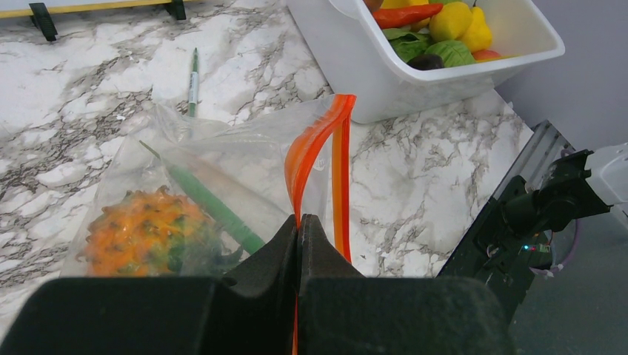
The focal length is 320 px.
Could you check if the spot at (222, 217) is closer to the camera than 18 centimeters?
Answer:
No.
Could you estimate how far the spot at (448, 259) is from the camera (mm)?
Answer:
~459 millimeters.
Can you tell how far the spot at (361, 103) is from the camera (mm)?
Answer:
~442 millimeters.
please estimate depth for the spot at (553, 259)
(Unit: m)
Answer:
~0.538 meters.
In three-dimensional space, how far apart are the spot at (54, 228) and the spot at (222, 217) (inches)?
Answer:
~5.9 inches.
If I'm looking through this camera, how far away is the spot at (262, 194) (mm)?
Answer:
~376 millimeters.
